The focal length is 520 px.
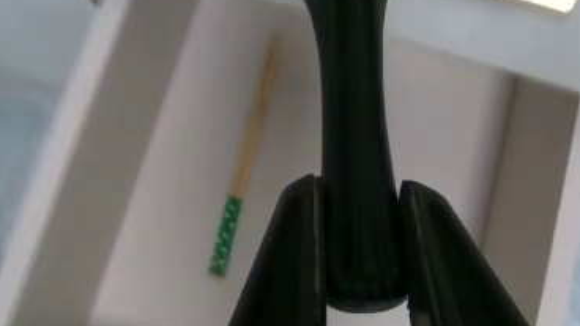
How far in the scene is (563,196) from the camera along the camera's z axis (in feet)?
1.109

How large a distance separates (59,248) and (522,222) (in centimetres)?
34.0

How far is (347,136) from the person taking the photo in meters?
0.133

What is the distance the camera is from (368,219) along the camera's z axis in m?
0.120

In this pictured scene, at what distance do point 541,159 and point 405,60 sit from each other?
0.179 metres

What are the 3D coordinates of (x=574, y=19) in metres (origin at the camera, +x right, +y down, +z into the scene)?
(0.152, -0.077, 0.270)

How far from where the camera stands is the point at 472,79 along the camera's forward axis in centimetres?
50.9

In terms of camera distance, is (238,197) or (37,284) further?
(238,197)

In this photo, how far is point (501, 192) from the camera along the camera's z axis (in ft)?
1.463

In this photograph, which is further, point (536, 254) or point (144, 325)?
point (144, 325)

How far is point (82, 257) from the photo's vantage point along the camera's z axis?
40.3 cm

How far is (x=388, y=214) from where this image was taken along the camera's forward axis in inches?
4.77

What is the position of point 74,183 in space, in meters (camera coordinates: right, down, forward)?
(-0.146, 0.014, 0.359)

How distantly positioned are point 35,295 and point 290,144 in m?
0.248

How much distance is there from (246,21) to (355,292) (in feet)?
1.438

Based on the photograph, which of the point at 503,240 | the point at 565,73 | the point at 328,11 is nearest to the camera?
the point at 328,11

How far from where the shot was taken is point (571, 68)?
12.35 inches

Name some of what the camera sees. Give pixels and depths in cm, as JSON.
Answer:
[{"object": "slim black plastic utensil handle", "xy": [350, 85], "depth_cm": 13.9}]
